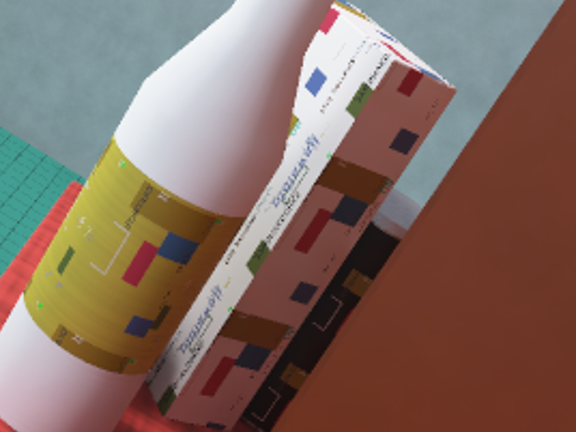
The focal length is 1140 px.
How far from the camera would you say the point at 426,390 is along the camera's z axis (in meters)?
0.301

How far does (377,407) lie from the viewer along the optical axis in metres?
0.307

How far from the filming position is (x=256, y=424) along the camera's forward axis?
0.539m

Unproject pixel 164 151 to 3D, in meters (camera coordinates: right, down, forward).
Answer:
(-0.044, -0.023, 0.402)

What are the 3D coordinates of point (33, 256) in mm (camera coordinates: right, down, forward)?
(-128, 21, 569)

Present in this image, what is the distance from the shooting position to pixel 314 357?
1.728ft

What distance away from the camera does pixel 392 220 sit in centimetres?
51.0

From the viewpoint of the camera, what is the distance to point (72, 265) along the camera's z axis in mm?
421

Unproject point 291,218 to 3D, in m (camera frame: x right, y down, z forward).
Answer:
(0.001, 0.001, 0.476)

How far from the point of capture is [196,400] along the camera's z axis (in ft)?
1.673

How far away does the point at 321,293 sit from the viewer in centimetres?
50.7

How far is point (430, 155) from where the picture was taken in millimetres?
2960
